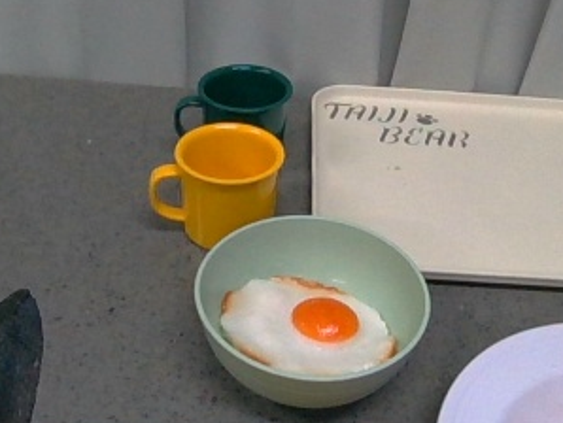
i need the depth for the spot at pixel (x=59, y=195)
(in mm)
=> 597 mm.
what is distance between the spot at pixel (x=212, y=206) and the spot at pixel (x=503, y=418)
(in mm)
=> 231 mm.
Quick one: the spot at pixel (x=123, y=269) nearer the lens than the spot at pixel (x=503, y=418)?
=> No.
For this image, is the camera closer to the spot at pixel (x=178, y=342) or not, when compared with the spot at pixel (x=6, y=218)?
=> Yes.
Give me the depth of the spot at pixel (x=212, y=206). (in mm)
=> 520 mm.
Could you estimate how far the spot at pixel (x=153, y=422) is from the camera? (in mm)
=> 425 mm.
